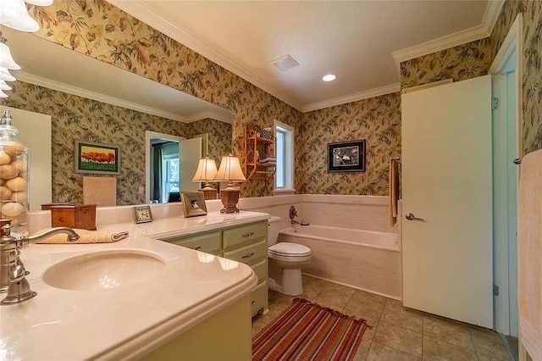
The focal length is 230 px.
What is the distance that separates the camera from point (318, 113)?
3699mm

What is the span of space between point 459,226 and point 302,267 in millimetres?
1551

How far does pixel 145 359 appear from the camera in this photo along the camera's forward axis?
0.43m

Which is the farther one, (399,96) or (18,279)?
(399,96)

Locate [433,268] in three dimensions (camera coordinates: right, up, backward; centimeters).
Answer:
(140, -76, -200)

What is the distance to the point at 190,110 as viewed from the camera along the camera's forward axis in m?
2.05

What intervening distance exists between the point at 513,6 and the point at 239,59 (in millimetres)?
2054

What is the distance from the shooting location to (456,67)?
2076 millimetres

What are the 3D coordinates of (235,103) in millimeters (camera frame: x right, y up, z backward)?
(-385, 840, -2539)

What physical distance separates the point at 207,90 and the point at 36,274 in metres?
1.91

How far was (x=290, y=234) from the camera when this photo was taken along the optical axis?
3031 mm

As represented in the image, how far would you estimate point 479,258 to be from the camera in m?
1.82

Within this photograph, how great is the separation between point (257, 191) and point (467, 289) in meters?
2.17

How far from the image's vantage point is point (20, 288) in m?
0.54

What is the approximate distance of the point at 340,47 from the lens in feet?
7.12

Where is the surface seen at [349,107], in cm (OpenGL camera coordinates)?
(115, 108, -340)

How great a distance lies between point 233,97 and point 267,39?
0.68 meters

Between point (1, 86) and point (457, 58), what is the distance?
10.3 feet

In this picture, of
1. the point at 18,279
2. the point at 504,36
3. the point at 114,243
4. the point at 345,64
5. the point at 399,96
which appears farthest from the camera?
the point at 399,96

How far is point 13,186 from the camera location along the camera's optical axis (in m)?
1.04

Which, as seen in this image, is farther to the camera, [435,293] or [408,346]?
[435,293]

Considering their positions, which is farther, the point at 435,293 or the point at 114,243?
the point at 435,293

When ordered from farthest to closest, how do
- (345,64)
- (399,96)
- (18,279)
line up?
(399,96)
(345,64)
(18,279)
